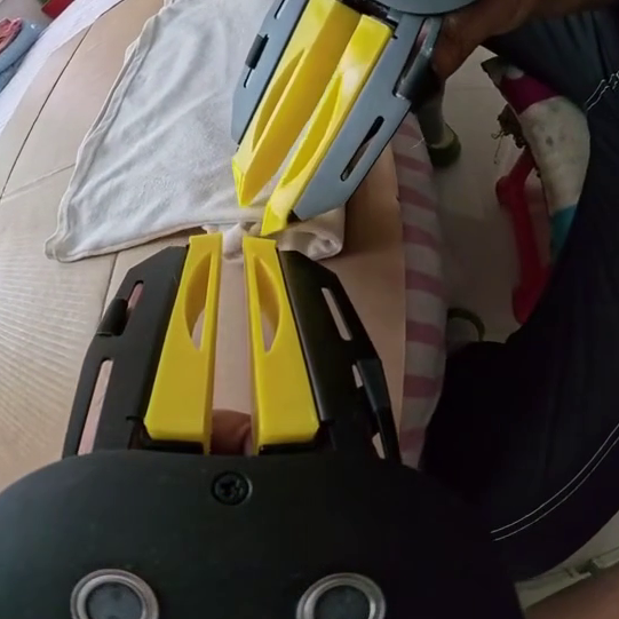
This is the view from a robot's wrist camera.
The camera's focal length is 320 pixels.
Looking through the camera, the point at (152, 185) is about 16.6 in away.
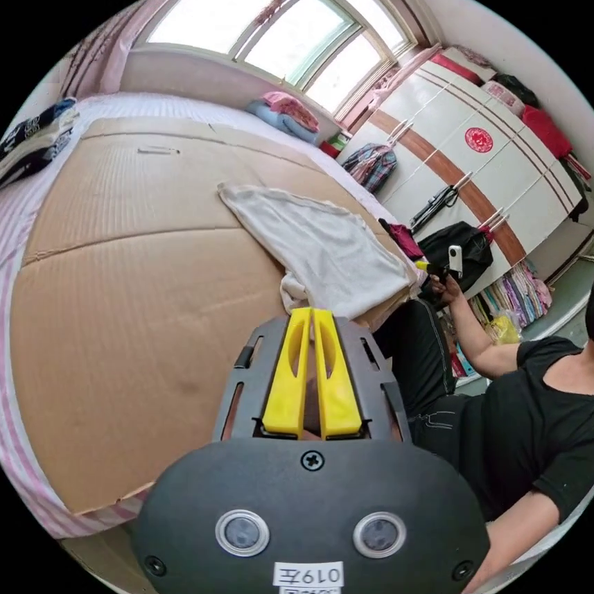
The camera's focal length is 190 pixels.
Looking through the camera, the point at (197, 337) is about 11.3 in away.
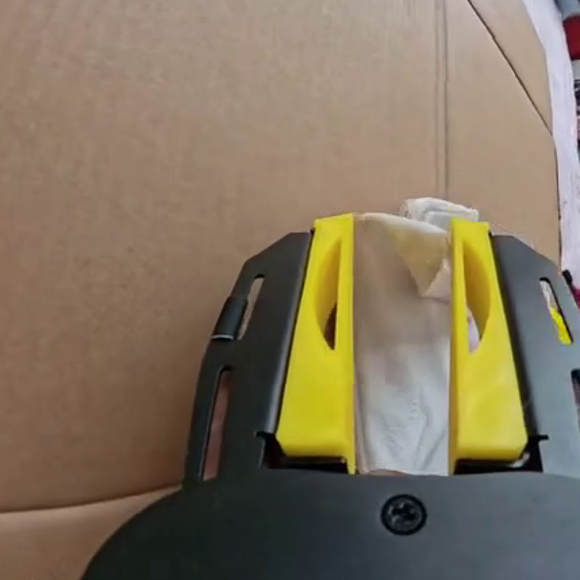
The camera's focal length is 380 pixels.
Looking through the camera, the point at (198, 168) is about 10.8 in away.
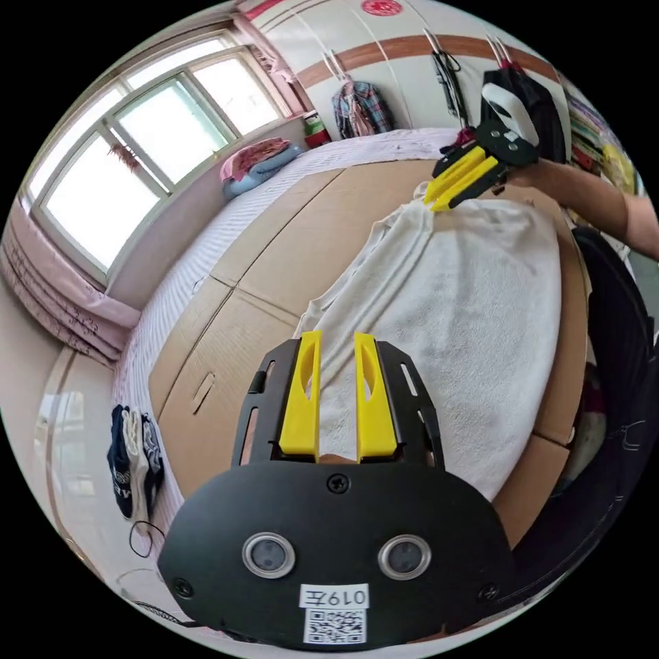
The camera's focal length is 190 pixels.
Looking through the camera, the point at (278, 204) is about 41.6 in away.
